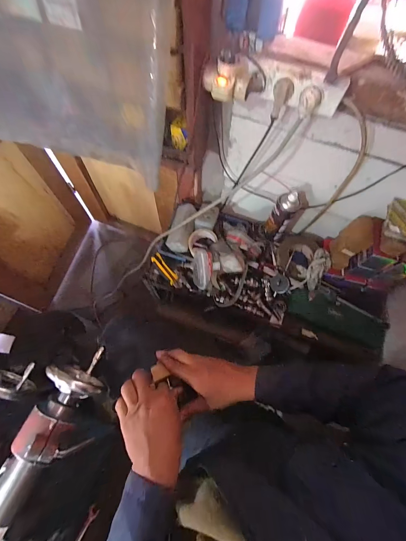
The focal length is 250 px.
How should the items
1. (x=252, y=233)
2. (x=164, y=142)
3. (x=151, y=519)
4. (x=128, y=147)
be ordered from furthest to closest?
(x=252, y=233), (x=164, y=142), (x=128, y=147), (x=151, y=519)

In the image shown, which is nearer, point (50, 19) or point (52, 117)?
point (50, 19)

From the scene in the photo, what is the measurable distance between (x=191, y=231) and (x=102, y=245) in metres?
0.85

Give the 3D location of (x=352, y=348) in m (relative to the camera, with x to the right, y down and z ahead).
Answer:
(0.432, 0.226, 0.715)

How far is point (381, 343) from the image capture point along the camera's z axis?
70.6 centimetres

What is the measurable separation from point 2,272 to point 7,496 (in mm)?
840

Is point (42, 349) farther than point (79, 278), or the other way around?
point (79, 278)

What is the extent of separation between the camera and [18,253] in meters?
1.02

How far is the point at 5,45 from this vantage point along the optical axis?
50.5cm

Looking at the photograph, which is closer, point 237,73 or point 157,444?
point 157,444

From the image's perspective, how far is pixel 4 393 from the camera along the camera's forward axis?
1.718 feet

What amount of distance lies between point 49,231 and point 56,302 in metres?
0.37

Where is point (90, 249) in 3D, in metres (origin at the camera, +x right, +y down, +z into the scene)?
(-0.637, -0.119, 1.392)

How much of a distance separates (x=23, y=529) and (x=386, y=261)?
106.0cm

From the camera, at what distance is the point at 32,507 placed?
1.794ft

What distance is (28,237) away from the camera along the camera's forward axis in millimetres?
1048

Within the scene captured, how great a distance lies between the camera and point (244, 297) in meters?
0.72

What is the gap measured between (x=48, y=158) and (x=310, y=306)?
1167 mm

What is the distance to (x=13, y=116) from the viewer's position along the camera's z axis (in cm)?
62.7

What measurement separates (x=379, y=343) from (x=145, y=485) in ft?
2.30

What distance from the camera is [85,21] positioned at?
0.39m

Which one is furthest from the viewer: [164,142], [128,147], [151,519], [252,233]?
[252,233]

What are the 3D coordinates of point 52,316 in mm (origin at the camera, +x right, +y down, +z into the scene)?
(-624, 191, 1023)
